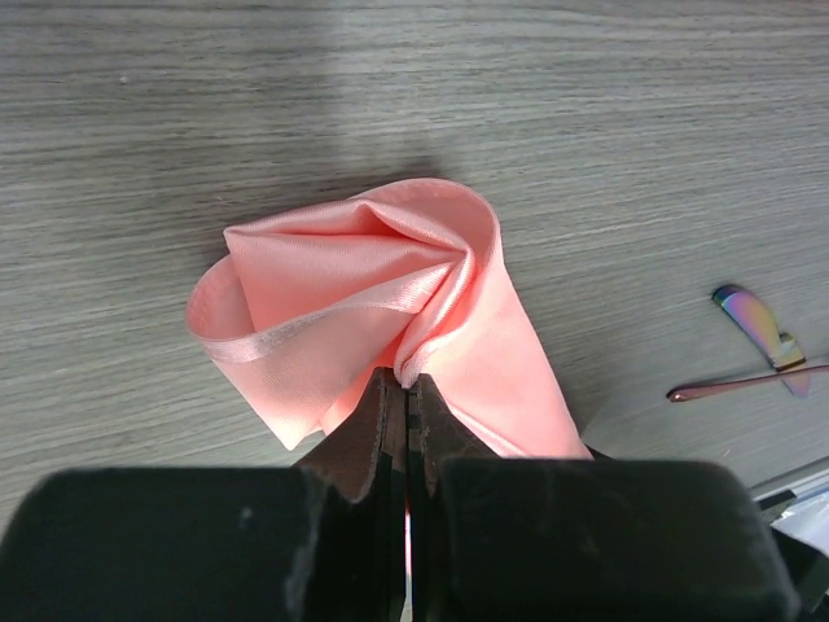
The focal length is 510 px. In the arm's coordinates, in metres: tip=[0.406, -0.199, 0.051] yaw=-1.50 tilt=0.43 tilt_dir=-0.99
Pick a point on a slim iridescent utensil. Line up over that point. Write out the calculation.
Slim iridescent utensil: pixel (744, 307)
Going straight down, the gripper lands at: (367, 308)
Gap right in the image ≈ 0.197 m
Gap up in the image ≈ -0.050 m
Image right, in the arm's axes = (cos(yaw), sin(yaw)) = (cos(-1.50), sin(-1.50)) = (0.071, -0.997)
Image up, in the arm's axes = (-sin(yaw), cos(yaw)) = (0.997, 0.071)
Move = gap right × image right + gap up × image up = 0.197 × (0.071, -0.997) + (-0.050) × (0.997, 0.071) = (-0.036, -0.200) m
Target = tip + move = (0.406, -0.199) + (-0.036, -0.200) = (0.370, -0.399) m
Length of the move = √((-0.036)² + (-0.200)²) = 0.203 m
Already lined up (within 0.02 m)? 0.203 ≥ 0.02, so no
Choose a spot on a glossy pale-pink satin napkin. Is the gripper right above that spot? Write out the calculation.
Glossy pale-pink satin napkin: pixel (384, 277)
Going straight down, the gripper lands at: (367, 308)
Gap right in the image ≈ -0.002 m
Gap up in the image ≈ 0.030 m
Image right, in the arm's axes = (cos(yaw), sin(yaw)) = (cos(-1.50), sin(-1.50)) = (0.071, -0.997)
Image up, in the arm's axes = (-sin(yaw), cos(yaw)) = (0.997, 0.071)
Move = gap right × image right + gap up × image up = -0.002 × (0.071, -0.997) + 0.030 × (0.997, 0.071) = (0.030, 0.004) m
Target = tip + move = (0.406, -0.199) + (0.030, 0.004) = (0.436, -0.195) m
Length of the move = √(0.030² + 0.004²) = 0.030 m
Lined up (within 0.02 m)? 0.030 ≥ 0.02, so no
